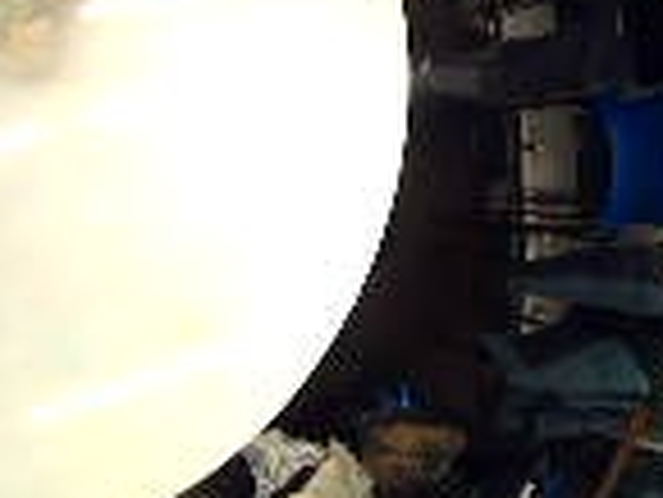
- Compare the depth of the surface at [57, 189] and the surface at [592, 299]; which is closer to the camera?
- the surface at [57, 189]
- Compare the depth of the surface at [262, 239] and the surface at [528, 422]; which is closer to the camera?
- the surface at [262, 239]
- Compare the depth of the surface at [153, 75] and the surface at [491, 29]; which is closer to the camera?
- the surface at [153, 75]
